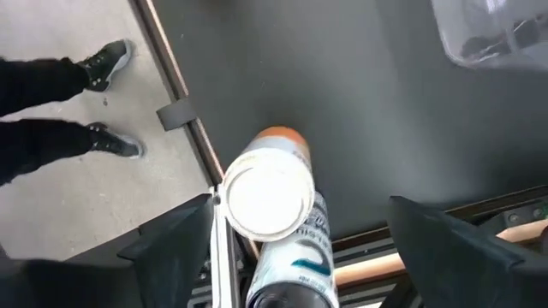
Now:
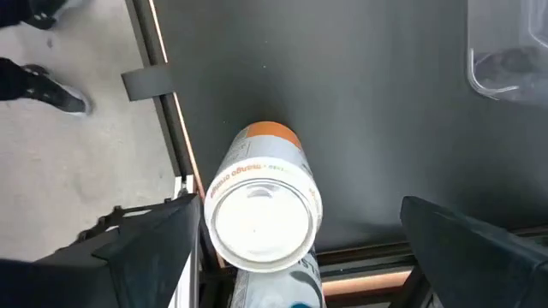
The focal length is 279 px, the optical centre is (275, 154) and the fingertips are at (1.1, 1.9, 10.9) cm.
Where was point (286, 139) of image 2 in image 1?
[287, 137]
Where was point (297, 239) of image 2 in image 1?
[294, 213]
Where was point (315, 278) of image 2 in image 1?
[321, 245]
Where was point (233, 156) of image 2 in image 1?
[240, 155]
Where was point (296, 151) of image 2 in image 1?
[293, 143]
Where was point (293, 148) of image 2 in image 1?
[288, 141]
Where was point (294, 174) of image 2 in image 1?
[284, 158]
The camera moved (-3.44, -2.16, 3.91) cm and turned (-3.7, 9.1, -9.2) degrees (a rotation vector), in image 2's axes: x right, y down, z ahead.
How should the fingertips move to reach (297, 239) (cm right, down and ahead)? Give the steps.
Match in image 1: (294, 213)
Lens distortion: small
Without the rotation = (294, 213) rotated by (3.7, -9.1, 9.2) degrees = (242, 193)
Disparity in x = 242 - 297 = -55 px
Pixels from centre = 242 - 275 = -33 px
Depth = (focal length * move right - pixels from centre * move ahead) / disparity = (279 * (-3.44) - (-33) * 3.91) / (-55) = (-959.76 - (-129.03)) / (-55) = -830.73 / (-55) = 15.1 cm
Right of the camera = (x - centre x) * depth / focal length = (297 - 275) * 15.1 / 279 = 1.2 cm
Down from the camera = (y - centre y) * depth / focal length = (239 - 154) * 15.1 / 279 = 4.6 cm
From the fingertips = (right, down, depth) - fingertips = (1.2, 4.6, 15.1) - (1.1, 1.9, 10.9) = (0.1, 2.7, 4.2) cm
Between the fingers? no
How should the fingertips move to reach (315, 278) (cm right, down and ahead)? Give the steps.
Match in image 1: (321, 245)
Lens distortion: small
Without the rotation = (321, 245) rotated by (3.7, -9.1, 9.2) degrees = (263, 227)
Disparity in x = 263 - 315 = -52 px
Pixels from centre = 263 - 275 = -12 px
Depth = (focal length * move right - pixels from centre * move ahead) / disparity = (279 * (-3.44) - (-12) * 3.91) / (-52) = (-959.76 - (-46.92)) / (-52) = -912.84 / (-52) = 17.6 cm
Right of the camera = (x - centre x) * depth / focal length = (315 - 275) * 17.6 / 279 = 2.5 cm
Down from the camera = (y - centre y) * depth / focal length = (278 - 154) * 17.6 / 279 = 7.8 cm
From the fingertips = (right, down, depth) - fingertips = (2.5, 7.8, 17.6) - (1.1, 1.9, 10.9) = (1.4, 5.9, 6.7) cm
Between the fingers? no
